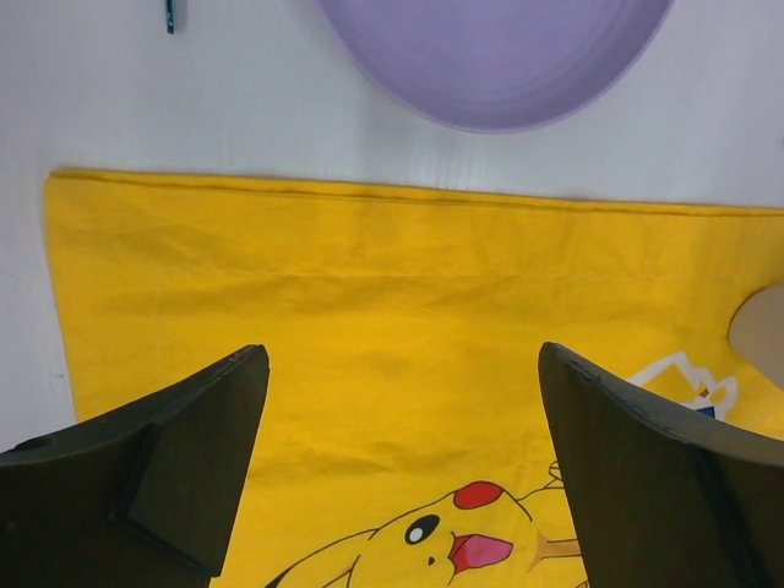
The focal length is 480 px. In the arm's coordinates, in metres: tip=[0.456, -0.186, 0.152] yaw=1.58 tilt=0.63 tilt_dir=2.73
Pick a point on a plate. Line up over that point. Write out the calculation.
Plate: pixel (490, 63)
Going straight down, the gripper lands at: (339, 264)
Offset right in the picture ≈ 0.084 m
Offset up in the picture ≈ 0.104 m
Picture right, in the arm's axes = (cos(yaw), sin(yaw)) = (cos(1.58), sin(1.58)) = (-0.009, 1.000)
Picture up, in the arm's axes = (-sin(yaw), cos(yaw)) = (-1.000, -0.009)
Move = offset right * picture right + offset up * picture up = 0.084 * (-0.009, 1.000) + 0.104 * (-1.000, -0.009) = (-0.105, 0.083) m
Target = tip + move = (0.456, -0.186) + (-0.105, 0.083) = (0.351, -0.103) m
Length of the move = sqrt((-0.105)^2 + 0.083^2) = 0.134 m
Lined up before moving (within 0.02 m)? 0.134 >= 0.02, so no
